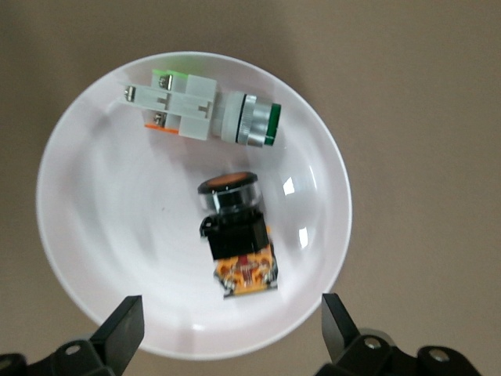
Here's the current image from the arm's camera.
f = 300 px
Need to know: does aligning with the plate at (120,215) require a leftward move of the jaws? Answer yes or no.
Yes.

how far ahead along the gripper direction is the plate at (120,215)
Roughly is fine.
4 centimetres.

